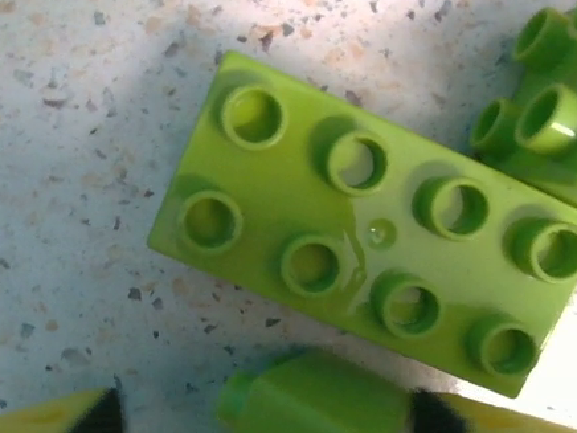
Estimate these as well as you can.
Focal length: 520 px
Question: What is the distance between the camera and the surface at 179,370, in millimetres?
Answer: 97 mm

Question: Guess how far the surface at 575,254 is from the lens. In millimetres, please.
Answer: 77 mm

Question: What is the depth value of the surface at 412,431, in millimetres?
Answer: 94 mm

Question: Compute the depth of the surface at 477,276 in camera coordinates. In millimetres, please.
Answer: 77 mm

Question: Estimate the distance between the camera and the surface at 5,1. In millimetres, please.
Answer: 88 mm

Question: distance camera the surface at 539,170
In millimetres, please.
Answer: 76 mm

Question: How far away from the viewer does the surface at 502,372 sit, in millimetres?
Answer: 77 mm

